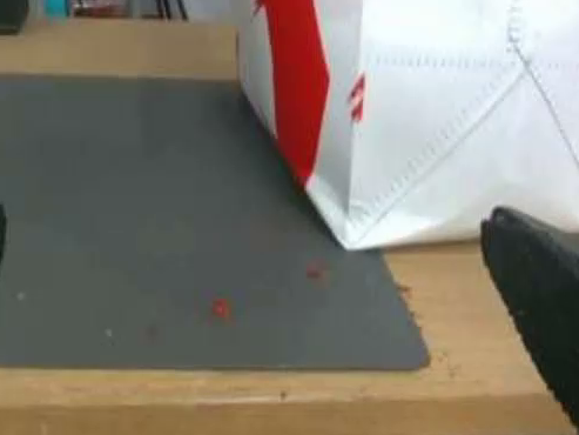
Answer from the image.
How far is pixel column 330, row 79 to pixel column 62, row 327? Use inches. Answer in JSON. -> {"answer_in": 7.1}
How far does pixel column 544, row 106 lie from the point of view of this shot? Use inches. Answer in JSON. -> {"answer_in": 14.1}
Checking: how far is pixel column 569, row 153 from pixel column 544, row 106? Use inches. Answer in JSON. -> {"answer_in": 1.2}
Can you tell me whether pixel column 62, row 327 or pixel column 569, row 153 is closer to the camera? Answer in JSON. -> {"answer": "pixel column 62, row 327"}
